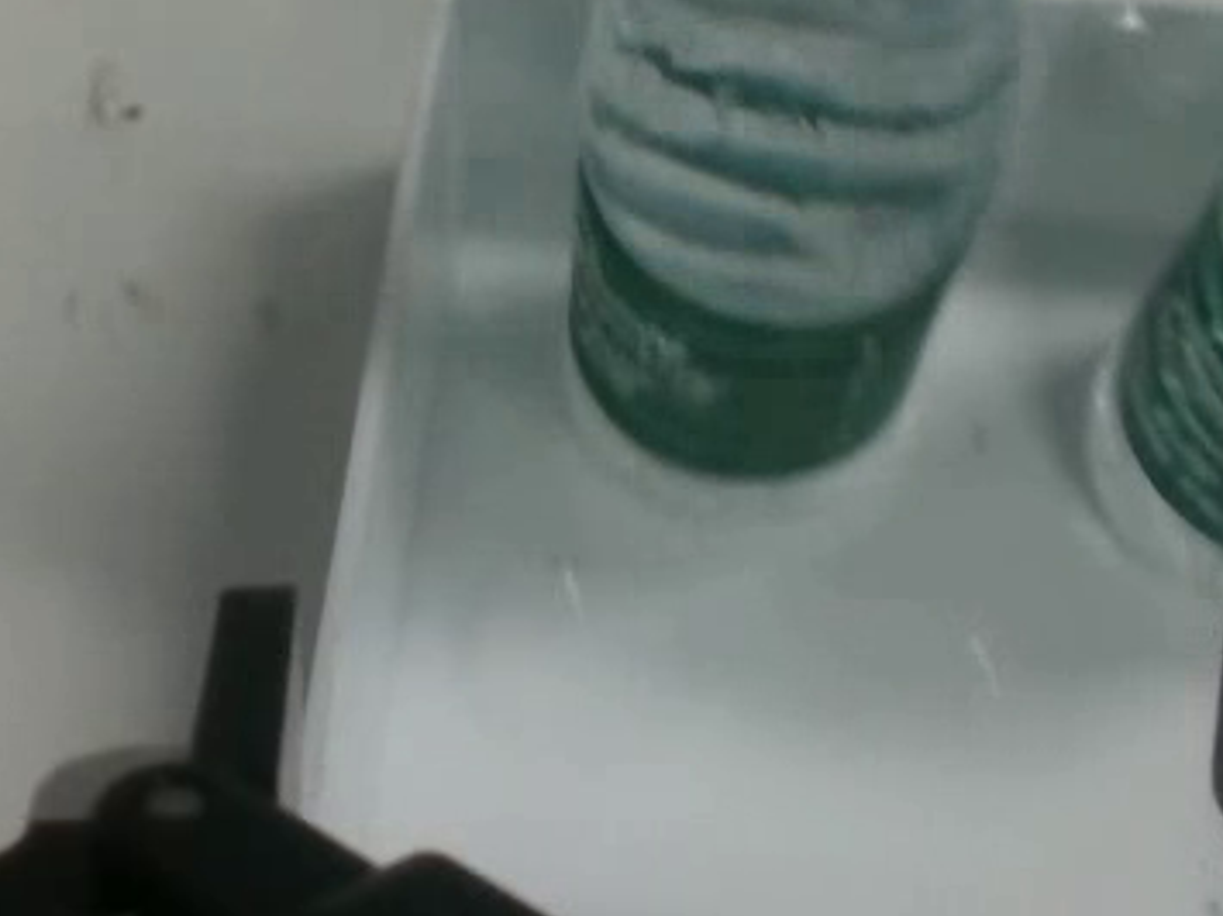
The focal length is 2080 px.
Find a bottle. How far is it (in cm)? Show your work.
Position in the image: (800, 63)
Opposite edges: (589, 31), (1019, 56)
Size in pixels = √((1019 − 589)² + (56 − 31)²) = 431 px
True size ≈ 5.9 cm
Depth = focal length × true size ÷ size in pixels = 2080 × 5.9 ÷ 431 = 28.5 cm
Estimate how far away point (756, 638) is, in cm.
36.8
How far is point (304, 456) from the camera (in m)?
0.39
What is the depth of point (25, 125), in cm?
42.5
